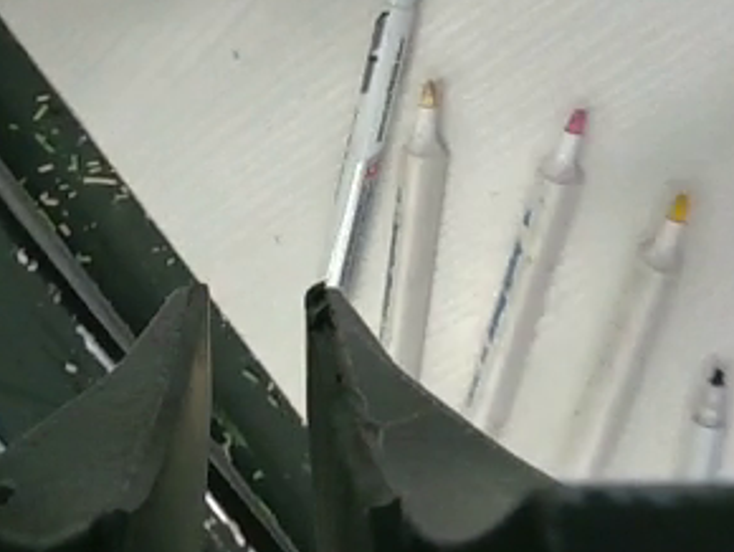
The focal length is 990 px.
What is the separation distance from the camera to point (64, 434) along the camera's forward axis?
0.09m

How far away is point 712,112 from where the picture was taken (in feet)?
0.88

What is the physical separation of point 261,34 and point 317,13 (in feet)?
0.06

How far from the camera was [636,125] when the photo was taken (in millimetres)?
273

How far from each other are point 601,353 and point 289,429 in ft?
0.36

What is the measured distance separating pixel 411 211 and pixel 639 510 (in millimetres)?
256

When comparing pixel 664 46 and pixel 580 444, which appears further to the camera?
pixel 580 444

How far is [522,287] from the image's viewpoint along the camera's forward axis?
0.966 feet

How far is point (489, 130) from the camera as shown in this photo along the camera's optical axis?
0.929ft

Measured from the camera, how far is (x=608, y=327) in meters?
0.29

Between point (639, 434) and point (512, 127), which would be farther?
point (639, 434)

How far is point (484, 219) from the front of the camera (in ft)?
0.96

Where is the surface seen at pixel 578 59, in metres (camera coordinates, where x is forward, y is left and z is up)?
(0.270, -0.057, 0.059)

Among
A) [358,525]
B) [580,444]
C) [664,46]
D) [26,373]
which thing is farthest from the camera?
[26,373]

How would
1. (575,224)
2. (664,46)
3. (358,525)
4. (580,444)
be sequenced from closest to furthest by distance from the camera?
(358,525), (664,46), (575,224), (580,444)

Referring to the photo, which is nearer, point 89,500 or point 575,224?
point 89,500

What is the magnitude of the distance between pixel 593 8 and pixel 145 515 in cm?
22.7

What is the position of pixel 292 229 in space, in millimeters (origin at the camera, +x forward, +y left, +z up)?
(309, 24, 15)

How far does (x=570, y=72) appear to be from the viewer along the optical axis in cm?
27.2

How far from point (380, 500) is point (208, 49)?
24.2 cm

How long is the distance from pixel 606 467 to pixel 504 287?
2.52 inches

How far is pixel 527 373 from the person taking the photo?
307 millimetres

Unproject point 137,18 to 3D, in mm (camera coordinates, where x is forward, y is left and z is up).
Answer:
(297, 71, 80)
